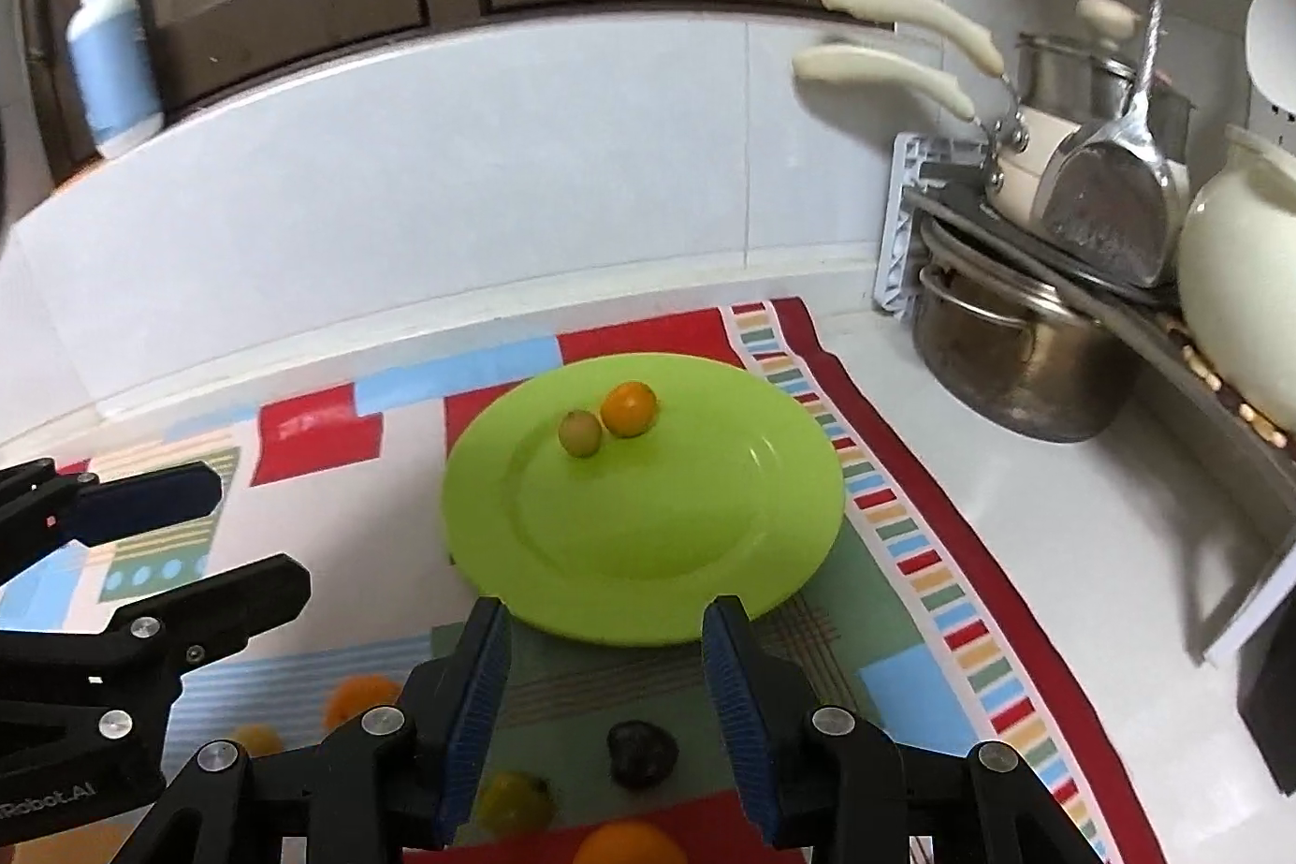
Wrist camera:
the plate at (x=616, y=546) measured width = 8.3 inches
depth reading for the plate at (x=616, y=546) = 11.4 inches
